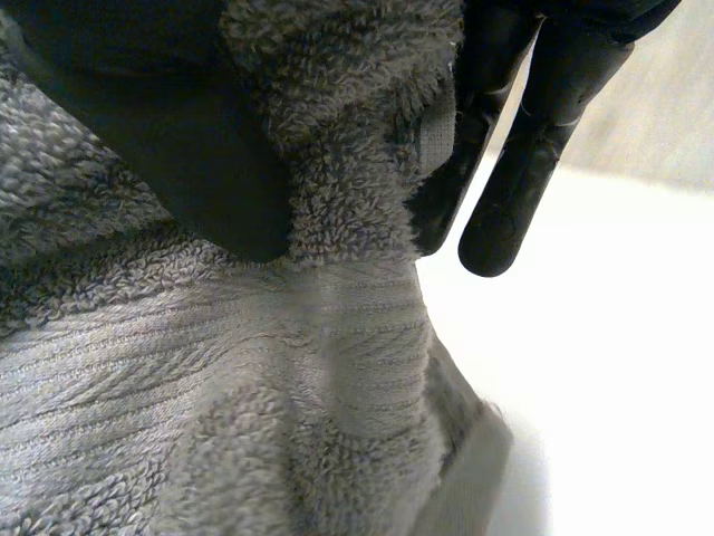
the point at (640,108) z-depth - 54 centimetres
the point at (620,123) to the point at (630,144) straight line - 3 centimetres
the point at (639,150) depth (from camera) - 56 centimetres
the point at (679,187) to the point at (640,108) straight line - 11 centimetres
